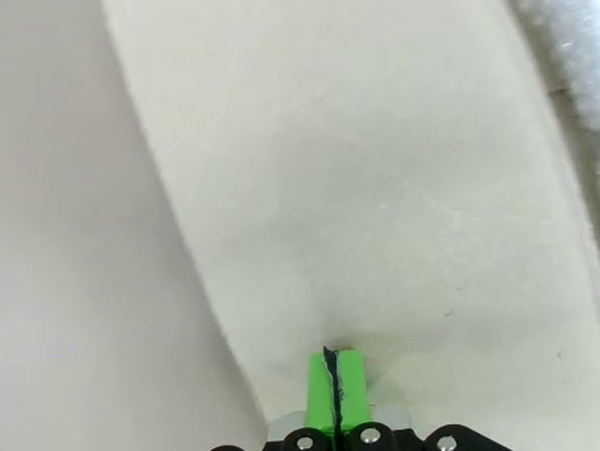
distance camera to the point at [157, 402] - 25.8 centimetres.
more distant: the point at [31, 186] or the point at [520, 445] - The point at [31, 186].
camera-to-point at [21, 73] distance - 24.7 centimetres.
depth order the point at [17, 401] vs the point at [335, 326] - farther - The point at [17, 401].
